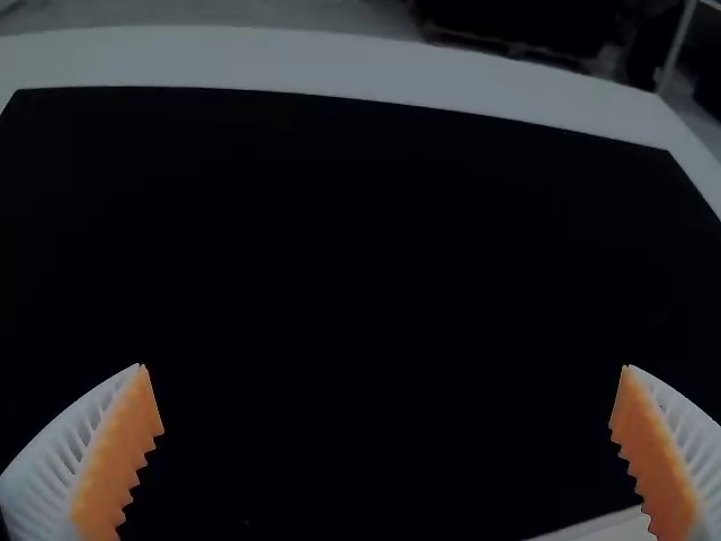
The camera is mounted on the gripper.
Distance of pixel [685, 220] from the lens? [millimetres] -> 753
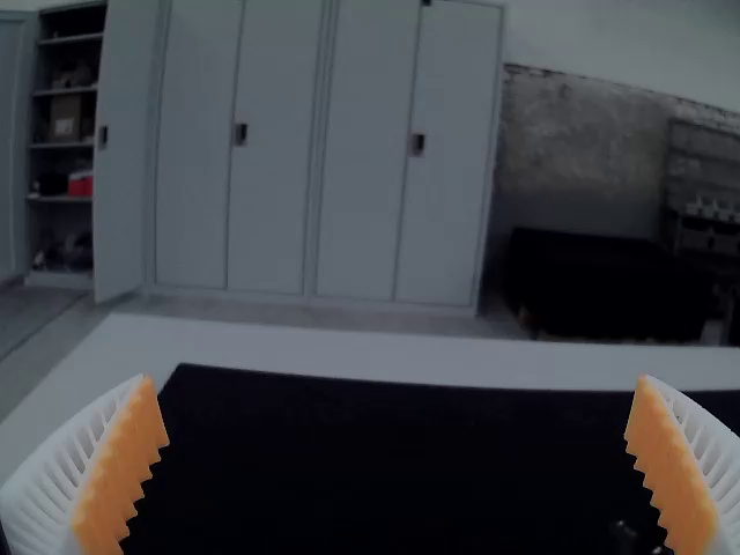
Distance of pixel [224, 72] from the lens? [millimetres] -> 3297
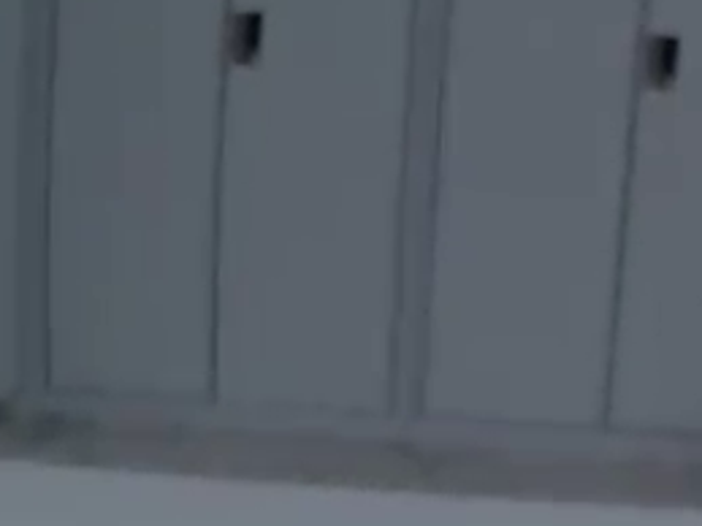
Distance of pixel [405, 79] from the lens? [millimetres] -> 3545
